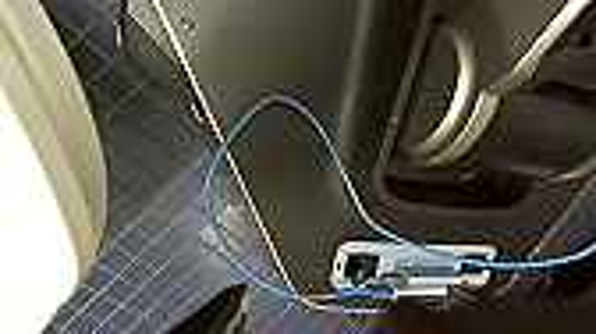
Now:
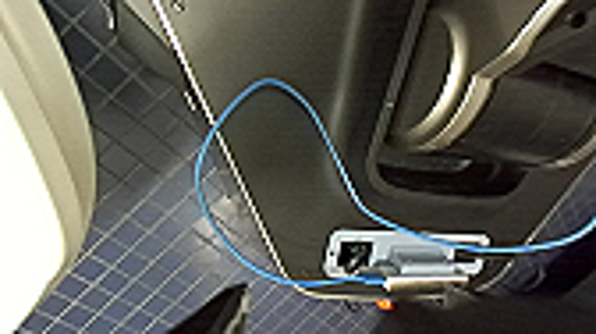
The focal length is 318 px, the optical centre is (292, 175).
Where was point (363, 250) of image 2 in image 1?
[370, 264]
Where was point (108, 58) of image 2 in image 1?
[114, 69]
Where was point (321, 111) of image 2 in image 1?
[328, 127]
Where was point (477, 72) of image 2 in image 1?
[484, 90]
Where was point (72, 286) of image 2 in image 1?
[82, 296]
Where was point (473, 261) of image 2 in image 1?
[480, 271]
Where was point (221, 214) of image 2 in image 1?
[225, 222]
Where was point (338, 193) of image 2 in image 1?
[346, 207]
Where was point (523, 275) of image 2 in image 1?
[529, 282]
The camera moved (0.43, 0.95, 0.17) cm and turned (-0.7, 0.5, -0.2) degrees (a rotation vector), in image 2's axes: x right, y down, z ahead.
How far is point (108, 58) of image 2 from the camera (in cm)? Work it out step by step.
Match in image 1: (114, 69)
Lens distortion: small
Corrected for the turn = (114, 69) rotated by (0.7, -0.5, 0.2) degrees = (110, 63)
Parallax in y = 63 - 58 = 5 px, too small to triangulate
Depth ≈ 50.8 cm
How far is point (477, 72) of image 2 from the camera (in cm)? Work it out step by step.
Match in image 1: (484, 90)
Lens distortion: small
Corrected for the turn = (484, 90) rotated by (0.7, -0.5, 0.2) degrees = (481, 87)
Parallax in y = 87 - 72 = 15 px
Pixels from centre = 87 - 175 = -88 px
Depth = (focal length * move down - pixels from centre * move ahead) / parallax = (318 * 0.95 - (-88) * 0.17) / 15 = (302.1 - (-14.96)) / 15 = 317.06 / 15 = 21.1 cm
